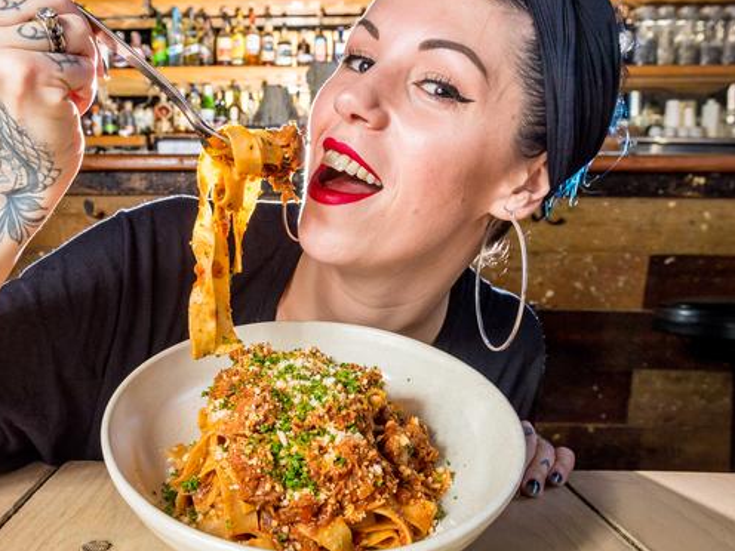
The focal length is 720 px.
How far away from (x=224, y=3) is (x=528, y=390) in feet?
14.3

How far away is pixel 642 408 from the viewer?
340 cm

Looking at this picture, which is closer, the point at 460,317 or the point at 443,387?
the point at 443,387

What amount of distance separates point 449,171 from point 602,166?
6.69 feet

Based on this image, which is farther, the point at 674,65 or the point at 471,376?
the point at 674,65

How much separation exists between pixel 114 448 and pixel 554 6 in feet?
3.38

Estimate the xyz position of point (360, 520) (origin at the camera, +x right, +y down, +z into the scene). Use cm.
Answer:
(-1, 29, 87)

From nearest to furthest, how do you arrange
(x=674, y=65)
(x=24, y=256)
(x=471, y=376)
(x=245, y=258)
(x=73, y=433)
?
1. (x=471, y=376)
2. (x=73, y=433)
3. (x=245, y=258)
4. (x=24, y=256)
5. (x=674, y=65)

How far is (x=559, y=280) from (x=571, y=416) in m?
0.64

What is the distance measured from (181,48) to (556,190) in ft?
14.5

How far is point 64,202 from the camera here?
3142mm

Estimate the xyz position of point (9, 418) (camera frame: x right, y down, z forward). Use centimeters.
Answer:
(-56, 22, 111)

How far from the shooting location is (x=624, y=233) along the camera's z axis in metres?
3.26

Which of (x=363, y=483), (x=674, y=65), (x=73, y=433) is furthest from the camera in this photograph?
(x=674, y=65)

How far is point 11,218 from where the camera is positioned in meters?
0.91

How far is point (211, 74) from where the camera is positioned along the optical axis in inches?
204

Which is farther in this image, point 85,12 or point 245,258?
point 245,258

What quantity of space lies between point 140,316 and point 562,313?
90.9 inches

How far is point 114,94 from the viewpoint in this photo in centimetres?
559

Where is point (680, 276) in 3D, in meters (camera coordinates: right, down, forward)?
(1.40, 0.00, 3.30)

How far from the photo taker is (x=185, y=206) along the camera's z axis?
1551 millimetres

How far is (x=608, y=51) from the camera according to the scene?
1347 mm

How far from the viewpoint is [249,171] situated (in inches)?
45.6
